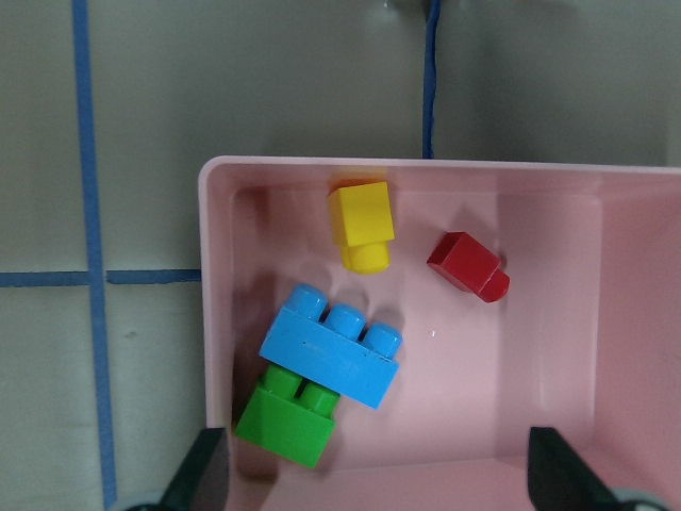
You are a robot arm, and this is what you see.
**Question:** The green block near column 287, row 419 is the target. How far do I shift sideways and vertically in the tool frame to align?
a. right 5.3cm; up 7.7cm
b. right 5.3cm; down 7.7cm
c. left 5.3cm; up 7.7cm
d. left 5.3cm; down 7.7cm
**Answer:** d

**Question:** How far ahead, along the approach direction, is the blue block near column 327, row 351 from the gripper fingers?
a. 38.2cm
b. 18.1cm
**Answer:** b

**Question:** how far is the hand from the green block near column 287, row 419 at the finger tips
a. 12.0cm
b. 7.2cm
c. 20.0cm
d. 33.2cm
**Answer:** c

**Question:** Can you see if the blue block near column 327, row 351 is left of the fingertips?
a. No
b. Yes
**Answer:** b

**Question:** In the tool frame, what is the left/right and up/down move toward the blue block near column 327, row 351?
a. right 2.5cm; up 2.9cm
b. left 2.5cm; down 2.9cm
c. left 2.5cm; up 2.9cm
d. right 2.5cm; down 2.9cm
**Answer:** b

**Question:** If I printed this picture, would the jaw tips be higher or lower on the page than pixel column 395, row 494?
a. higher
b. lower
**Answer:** a

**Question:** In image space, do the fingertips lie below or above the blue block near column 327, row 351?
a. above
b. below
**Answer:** b

